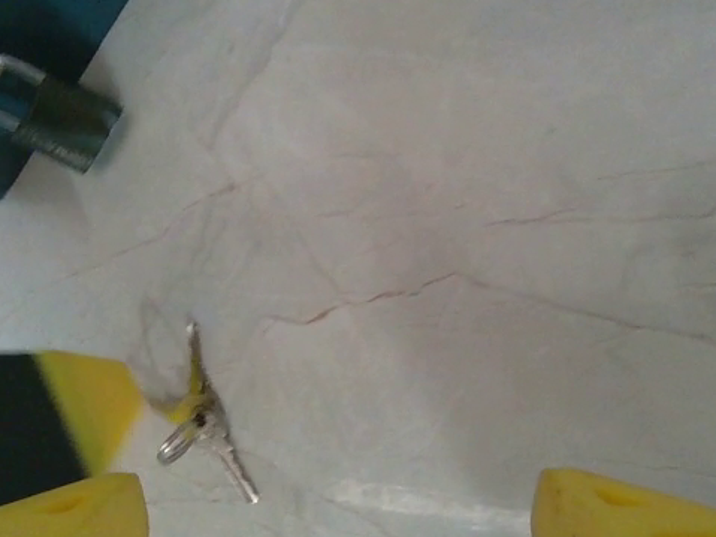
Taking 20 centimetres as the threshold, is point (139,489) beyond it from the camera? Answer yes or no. No.
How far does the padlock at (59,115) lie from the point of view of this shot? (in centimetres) 20.6 centimetres.
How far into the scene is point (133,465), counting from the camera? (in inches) 9.2 inches.
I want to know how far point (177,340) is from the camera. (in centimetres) 21.5 centimetres.
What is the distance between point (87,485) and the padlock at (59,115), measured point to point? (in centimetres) 16.6 centimetres.
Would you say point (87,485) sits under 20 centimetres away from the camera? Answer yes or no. Yes.
